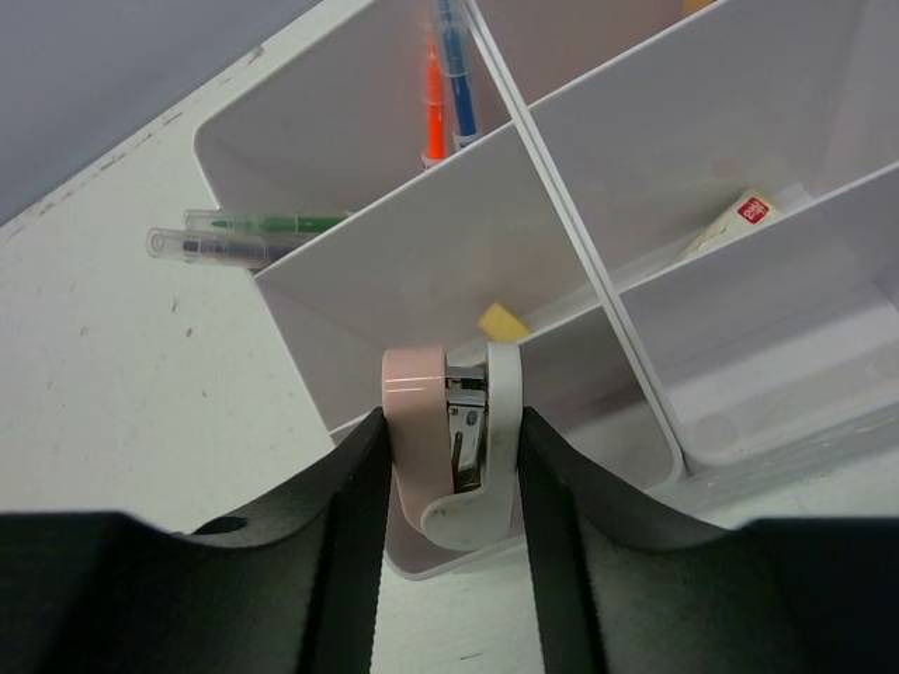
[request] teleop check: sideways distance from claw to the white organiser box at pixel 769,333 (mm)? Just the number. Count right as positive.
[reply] +119
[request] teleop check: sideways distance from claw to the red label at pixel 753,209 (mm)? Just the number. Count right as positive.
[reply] +113
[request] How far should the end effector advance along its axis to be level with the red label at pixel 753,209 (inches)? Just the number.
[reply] 3.6
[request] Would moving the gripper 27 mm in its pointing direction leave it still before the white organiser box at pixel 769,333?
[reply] Yes.
